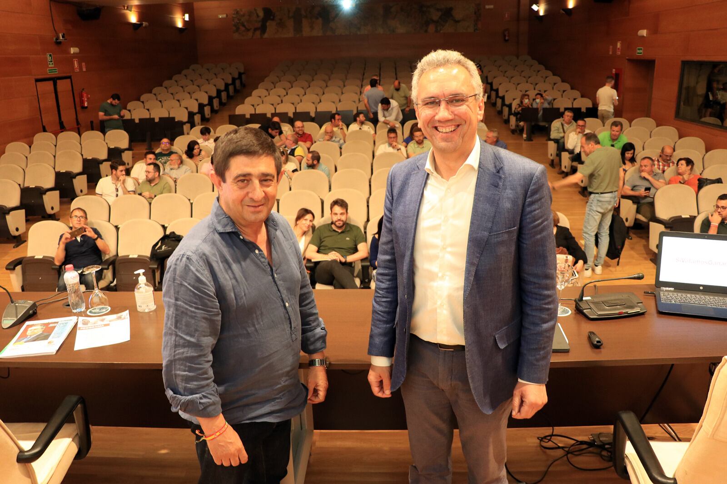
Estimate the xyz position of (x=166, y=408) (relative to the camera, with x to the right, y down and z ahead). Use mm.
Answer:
(-961, 815, 2693)

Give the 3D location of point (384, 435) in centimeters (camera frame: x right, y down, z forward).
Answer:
(11, 101, 288)

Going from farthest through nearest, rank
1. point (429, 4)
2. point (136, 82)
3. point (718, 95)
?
point (429, 4) → point (136, 82) → point (718, 95)

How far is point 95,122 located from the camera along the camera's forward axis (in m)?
12.2

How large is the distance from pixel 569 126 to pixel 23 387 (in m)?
8.52

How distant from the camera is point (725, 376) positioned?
55.3 inches

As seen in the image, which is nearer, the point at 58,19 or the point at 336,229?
the point at 336,229

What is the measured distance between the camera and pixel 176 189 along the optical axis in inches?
247

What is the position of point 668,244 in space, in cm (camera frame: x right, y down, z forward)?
(132, 1, 239)

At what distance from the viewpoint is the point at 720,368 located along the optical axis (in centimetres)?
144

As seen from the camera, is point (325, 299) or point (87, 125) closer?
point (325, 299)

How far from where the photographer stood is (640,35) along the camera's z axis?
400 inches

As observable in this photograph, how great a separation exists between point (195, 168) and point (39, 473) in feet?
18.1

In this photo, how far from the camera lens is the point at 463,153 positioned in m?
1.57

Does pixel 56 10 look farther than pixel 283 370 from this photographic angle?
Yes

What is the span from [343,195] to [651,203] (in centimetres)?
345

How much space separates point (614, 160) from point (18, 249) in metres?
6.54

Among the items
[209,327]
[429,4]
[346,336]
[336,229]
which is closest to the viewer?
[209,327]

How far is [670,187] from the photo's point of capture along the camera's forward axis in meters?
5.56

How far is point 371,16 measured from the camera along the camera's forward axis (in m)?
17.7

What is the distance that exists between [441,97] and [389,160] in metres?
5.44

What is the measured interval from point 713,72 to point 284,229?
8.70 metres

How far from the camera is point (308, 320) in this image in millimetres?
1906
